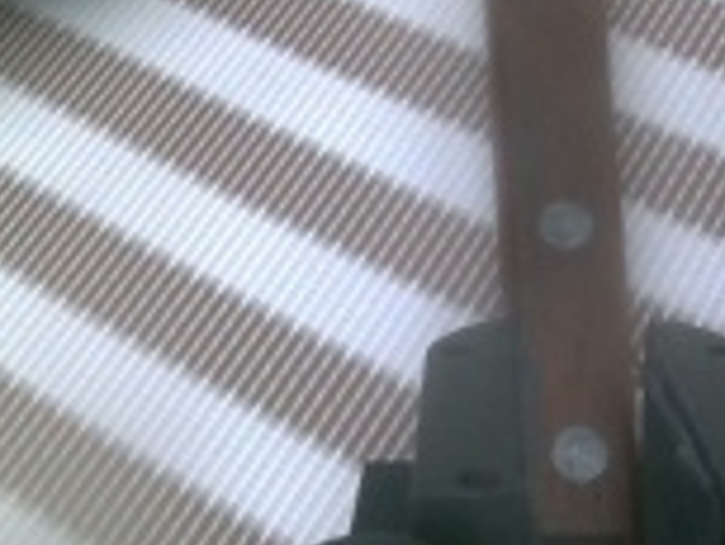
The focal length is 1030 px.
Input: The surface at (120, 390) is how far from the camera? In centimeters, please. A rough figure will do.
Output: About 13 cm.
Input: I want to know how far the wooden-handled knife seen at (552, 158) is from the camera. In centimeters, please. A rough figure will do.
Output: About 10 cm.
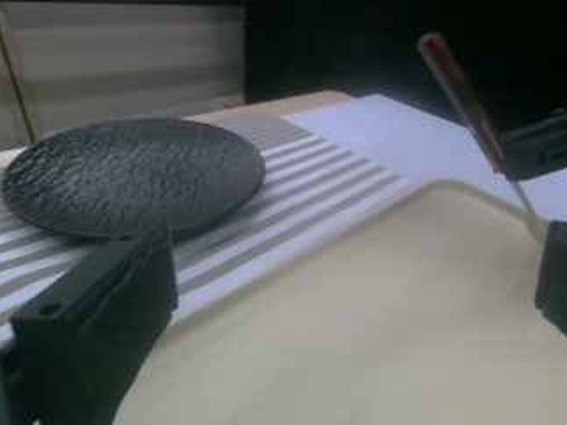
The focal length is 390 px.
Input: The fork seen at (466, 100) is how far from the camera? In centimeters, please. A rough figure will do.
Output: About 21 cm.
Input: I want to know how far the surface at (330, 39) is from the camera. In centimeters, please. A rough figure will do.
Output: About 126 cm.
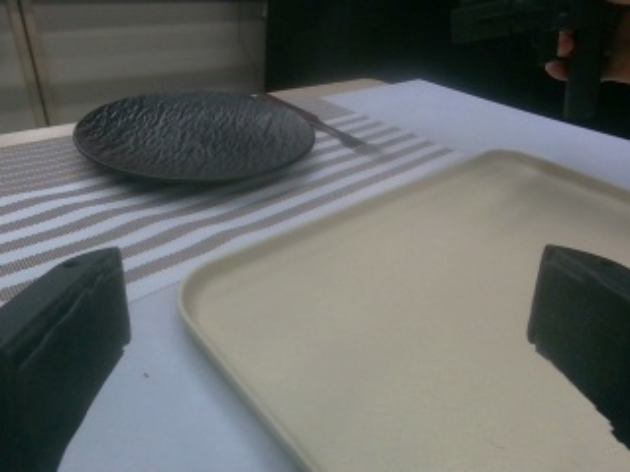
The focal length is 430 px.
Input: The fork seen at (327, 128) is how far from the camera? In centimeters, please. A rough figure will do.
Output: About 47 cm.
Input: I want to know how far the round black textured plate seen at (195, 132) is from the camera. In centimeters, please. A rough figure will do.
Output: About 40 cm.
